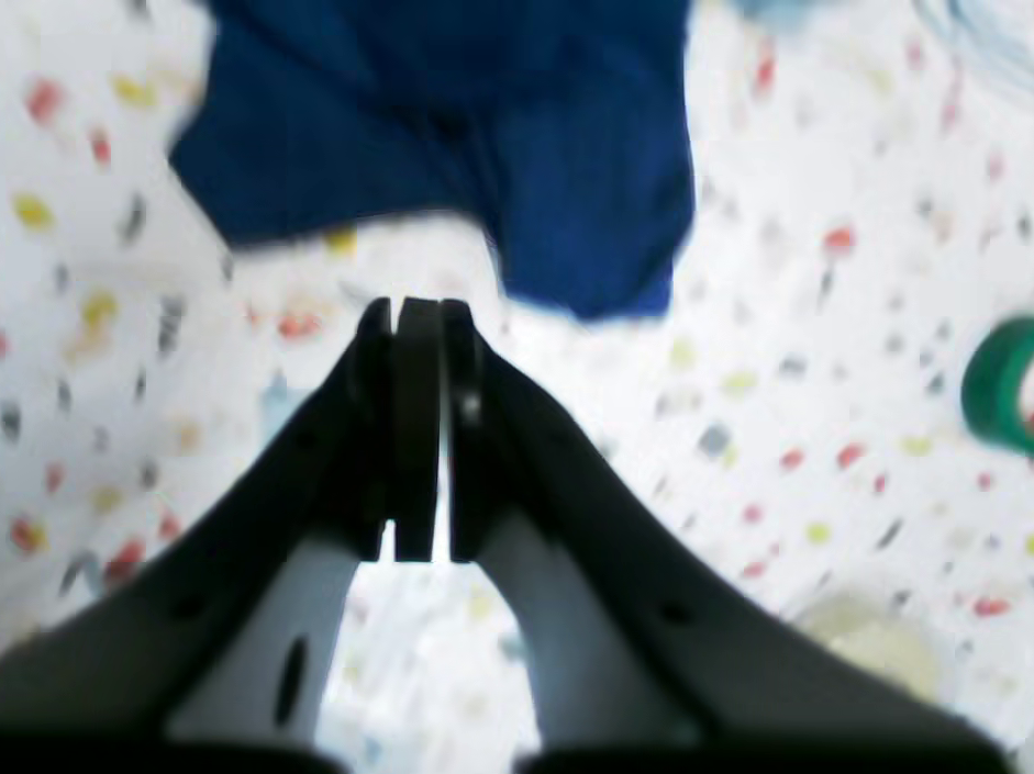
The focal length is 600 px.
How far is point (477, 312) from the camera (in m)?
0.21
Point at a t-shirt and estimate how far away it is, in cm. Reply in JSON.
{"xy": [470, 121], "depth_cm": 19.1}
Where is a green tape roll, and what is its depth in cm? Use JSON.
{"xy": [1033, 384], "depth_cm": 23.3}
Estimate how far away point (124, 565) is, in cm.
21.8
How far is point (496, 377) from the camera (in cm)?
9.6
